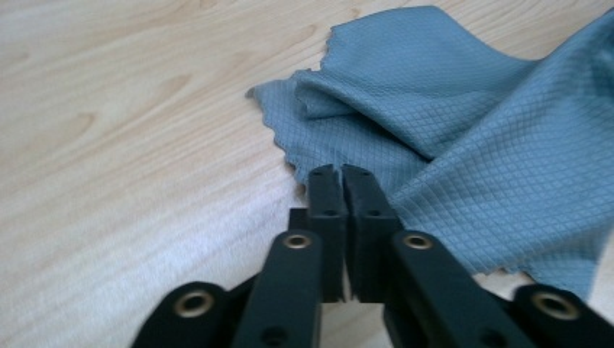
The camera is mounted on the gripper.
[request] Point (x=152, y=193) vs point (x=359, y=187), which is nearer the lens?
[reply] point (x=359, y=187)
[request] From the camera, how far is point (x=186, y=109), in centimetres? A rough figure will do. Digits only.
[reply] 16
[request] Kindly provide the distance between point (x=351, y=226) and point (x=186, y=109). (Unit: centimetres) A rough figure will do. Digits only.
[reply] 12
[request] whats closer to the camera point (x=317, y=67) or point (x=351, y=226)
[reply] point (x=351, y=226)
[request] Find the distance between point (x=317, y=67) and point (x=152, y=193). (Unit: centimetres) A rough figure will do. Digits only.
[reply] 11
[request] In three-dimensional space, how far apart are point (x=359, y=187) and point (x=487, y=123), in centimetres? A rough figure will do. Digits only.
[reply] 5
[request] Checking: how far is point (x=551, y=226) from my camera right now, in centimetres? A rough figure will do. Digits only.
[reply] 10
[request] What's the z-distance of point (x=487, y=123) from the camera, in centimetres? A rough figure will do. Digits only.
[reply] 11
